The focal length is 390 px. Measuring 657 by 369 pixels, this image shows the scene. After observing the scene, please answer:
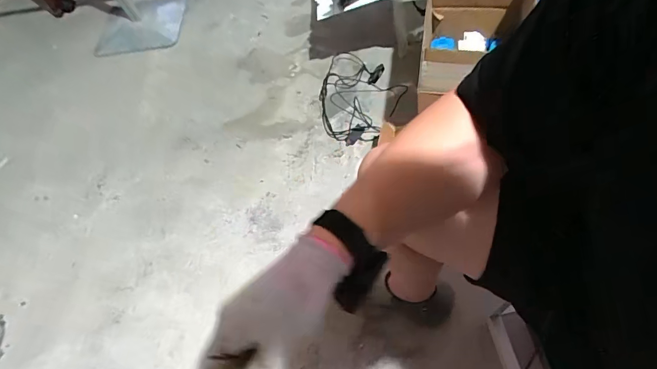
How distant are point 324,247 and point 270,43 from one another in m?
1.111

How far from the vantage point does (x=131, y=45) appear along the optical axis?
4.688ft

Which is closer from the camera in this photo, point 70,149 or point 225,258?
point 225,258

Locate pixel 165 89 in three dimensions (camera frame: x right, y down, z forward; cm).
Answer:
(-50.6, -29.6, 131.1)

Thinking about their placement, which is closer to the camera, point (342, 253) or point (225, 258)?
point (342, 253)

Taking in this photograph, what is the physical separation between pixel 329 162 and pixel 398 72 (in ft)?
1.245

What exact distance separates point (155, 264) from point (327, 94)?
2.259ft

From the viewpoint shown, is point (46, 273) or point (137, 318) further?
point (46, 273)

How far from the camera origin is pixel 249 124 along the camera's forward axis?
1.251 metres

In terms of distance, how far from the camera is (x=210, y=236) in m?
1.093

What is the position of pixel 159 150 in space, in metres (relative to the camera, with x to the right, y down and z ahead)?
(-0.504, -0.099, 1.250)

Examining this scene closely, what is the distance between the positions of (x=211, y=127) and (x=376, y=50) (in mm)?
582

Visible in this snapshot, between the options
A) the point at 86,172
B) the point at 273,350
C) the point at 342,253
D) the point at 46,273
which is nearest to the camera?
the point at 273,350

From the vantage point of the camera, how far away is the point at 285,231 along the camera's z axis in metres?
1.070

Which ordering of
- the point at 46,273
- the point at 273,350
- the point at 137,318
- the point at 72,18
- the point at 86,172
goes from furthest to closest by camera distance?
the point at 72,18 > the point at 86,172 > the point at 46,273 > the point at 137,318 > the point at 273,350

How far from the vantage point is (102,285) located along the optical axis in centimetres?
108.3

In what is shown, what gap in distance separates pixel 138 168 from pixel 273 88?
472 millimetres

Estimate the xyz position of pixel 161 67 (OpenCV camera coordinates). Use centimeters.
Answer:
(-52.7, -37.4, 134.4)

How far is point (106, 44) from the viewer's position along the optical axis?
146.0 cm

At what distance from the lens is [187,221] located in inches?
44.45

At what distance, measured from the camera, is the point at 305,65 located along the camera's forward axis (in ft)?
4.258

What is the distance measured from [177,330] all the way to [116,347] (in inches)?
6.34

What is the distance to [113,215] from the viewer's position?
1170 millimetres
